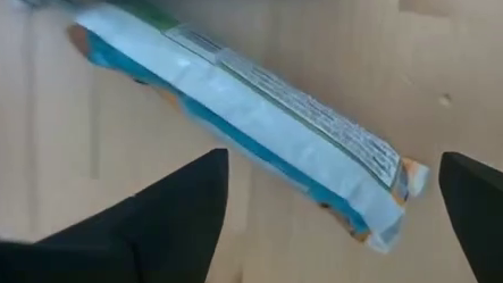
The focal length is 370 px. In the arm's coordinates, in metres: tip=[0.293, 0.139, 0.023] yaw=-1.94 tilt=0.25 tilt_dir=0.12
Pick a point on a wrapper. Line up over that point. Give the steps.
Wrapper: pixel (334, 160)
Spot straight below the gripper: (341, 165)
Offset right in the image ~ -0.003 m
Offset up in the image ~ 0.001 m
Image right, in the arm's axes = (cos(yaw), sin(yaw)) = (cos(-1.94), sin(-1.94)) = (-0.361, -0.933)
Image up, in the arm's axes = (-sin(yaw), cos(yaw)) = (0.933, -0.361)
Move = offset right * image right + offset up * image up = -0.003 * (-0.361, -0.933) + 0.001 * (0.933, -0.361) = (0.002, 0.002) m
New position = tip + move = (0.293, 0.139) + (0.002, 0.002) = (0.295, 0.141) m
Distance to move = sqrt(0.002**2 + 0.002**2) = 0.003 m
Lined up to begin with (within 0.02 m)? 0.003 < 0.02, so yes
